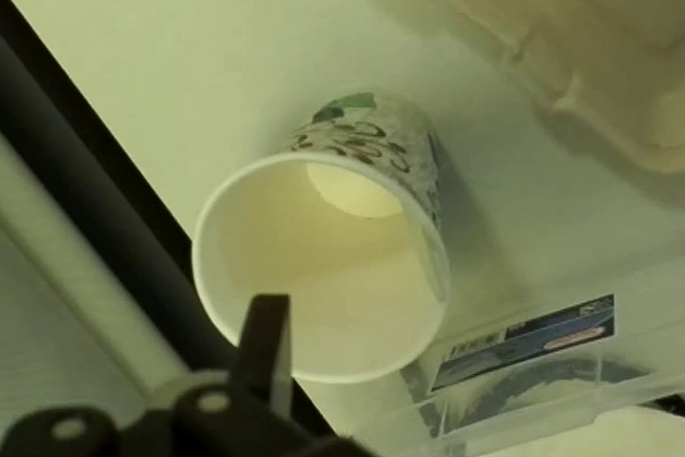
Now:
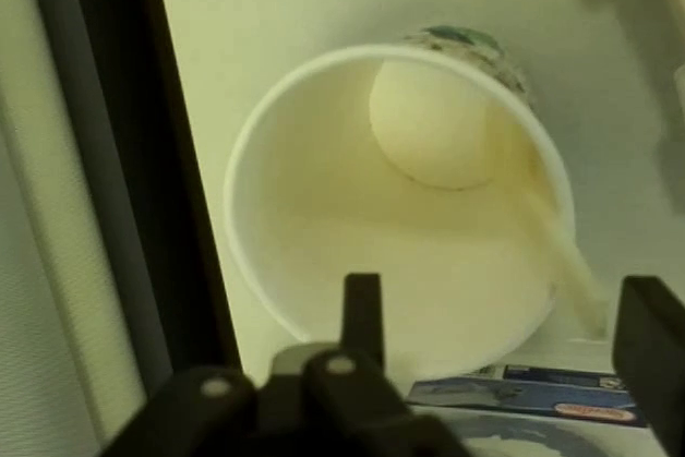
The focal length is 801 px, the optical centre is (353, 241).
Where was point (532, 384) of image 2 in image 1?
[526, 335]
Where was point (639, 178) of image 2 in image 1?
[533, 143]
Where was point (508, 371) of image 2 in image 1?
[509, 332]
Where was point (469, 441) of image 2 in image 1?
[515, 398]
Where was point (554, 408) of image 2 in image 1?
[543, 347]
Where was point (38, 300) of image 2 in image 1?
hidden
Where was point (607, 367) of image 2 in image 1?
[588, 295]
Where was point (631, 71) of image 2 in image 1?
[484, 69]
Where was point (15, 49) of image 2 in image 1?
[53, 245]
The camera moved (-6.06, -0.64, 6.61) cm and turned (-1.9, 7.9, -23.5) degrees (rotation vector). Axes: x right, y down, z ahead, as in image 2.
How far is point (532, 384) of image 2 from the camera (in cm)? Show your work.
Match in image 1: (526, 335)
Lens distortion: small
Corrected for the turn = (526, 335) rotated by (1.9, -7.9, 23.5) degrees = (370, 345)
Shift in x = 370 - 532 = -162 px
Pixels from centre = 370 - 353 = 17 px
Depth = (focal length · move right - pixels from centre · move ahead) / shift = (801 · (-6.06) - 17 · 6.61) / (-162) = (-4854.06 - 112.37) / (-162) = -4966.43 / (-162) = 30.7 cm
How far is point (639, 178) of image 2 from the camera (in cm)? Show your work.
Match in image 1: (533, 143)
Lens distortion: small
Corrected for the turn = (533, 143) rotated by (1.9, -7.9, 23.5) degrees = (452, 176)
Shift in x = 452 - 639 = -187 px
Pixels from centre = 452 - 353 = 99 px
Depth = (focal length · move right - pixels from centre · move ahead) / shift = (801 · (-6.06) - 99 · 6.61) / (-187) = (-4854.06 - 654.39) / (-187) = -5508.45 / (-187) = 29.5 cm
